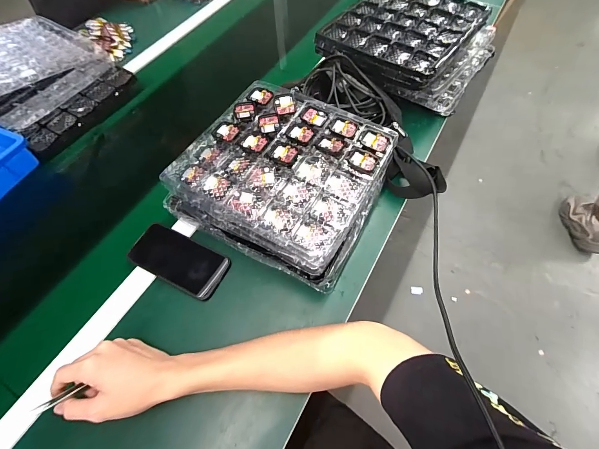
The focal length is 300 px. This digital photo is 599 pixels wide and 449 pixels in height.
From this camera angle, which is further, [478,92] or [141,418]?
[478,92]

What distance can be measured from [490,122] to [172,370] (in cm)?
178.6

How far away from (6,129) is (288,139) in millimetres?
570

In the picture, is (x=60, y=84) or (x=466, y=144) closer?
(x=60, y=84)

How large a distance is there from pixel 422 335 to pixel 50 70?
1269mm

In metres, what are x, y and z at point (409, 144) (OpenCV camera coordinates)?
(0.207, -0.151, 0.568)

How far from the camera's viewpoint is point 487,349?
1.066m

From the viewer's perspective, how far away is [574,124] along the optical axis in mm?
1602

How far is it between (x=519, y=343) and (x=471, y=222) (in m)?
0.524

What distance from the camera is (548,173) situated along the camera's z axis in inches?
55.27

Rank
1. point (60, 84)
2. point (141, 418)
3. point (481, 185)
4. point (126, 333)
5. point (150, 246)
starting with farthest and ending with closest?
1. point (481, 185)
2. point (60, 84)
3. point (150, 246)
4. point (126, 333)
5. point (141, 418)

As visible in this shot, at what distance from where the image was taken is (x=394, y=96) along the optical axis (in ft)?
2.119

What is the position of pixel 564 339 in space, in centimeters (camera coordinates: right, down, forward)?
(92.9, 40.2, 105.2)

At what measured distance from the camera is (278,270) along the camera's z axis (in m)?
0.489

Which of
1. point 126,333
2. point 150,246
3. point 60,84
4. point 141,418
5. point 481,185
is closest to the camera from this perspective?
point 141,418

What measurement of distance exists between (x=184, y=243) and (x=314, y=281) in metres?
0.240

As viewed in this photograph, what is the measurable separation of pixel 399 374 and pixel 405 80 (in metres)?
0.498

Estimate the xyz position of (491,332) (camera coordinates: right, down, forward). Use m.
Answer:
(0.695, 0.389, 1.085)

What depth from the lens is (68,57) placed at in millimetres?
669

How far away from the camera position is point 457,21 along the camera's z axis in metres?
0.637

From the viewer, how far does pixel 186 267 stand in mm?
495

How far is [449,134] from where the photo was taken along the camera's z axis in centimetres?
161.0

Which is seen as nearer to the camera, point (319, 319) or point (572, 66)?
point (319, 319)
